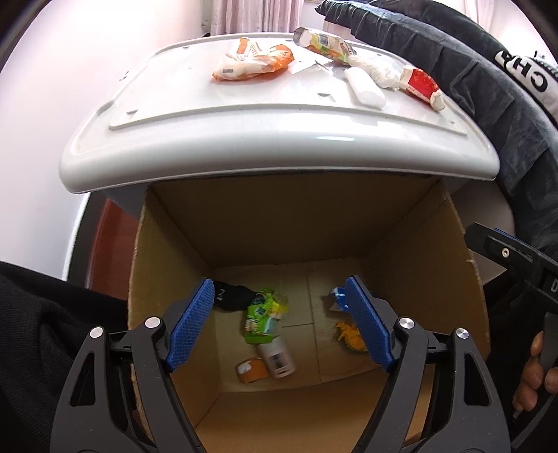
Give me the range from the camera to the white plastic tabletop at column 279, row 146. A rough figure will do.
15 cm.
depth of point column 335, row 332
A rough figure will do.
39 cm.
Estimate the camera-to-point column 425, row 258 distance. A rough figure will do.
26 cm.
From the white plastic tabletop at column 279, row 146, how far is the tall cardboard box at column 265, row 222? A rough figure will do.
14 cm.
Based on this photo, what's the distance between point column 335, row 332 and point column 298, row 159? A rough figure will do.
37 cm.
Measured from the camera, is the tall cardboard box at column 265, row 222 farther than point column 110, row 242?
No.
